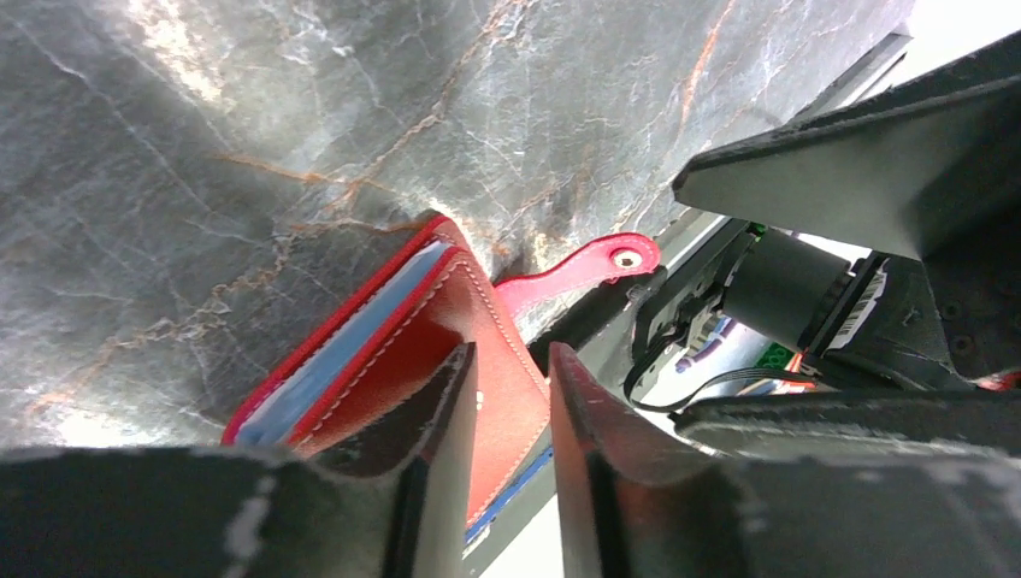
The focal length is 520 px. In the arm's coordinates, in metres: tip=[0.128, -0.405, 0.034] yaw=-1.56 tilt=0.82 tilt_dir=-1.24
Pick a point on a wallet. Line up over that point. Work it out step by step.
Wallet: pixel (426, 307)
Going straight down, the gripper lands at: (488, 339)
Offset right in the picture ≈ -0.020 m
Offset up in the picture ≈ 0.024 m
Picture right, in the arm's axes = (cos(yaw), sin(yaw)) = (cos(-1.56), sin(-1.56)) = (0.011, -1.000)
Picture up, in the arm's axes = (-sin(yaw), cos(yaw)) = (1.000, 0.011)
Move = offset right × picture right + offset up × picture up = -0.020 × (0.011, -1.000) + 0.024 × (1.000, 0.011) = (0.024, 0.020) m
Goal = tip + move = (0.128, -0.405) + (0.024, 0.020) = (0.152, -0.385) m
Length of the move = √(0.024² + 0.020²) = 0.031 m
Lined up before moving (within 0.02 m)? 0.031 ≥ 0.02, so no
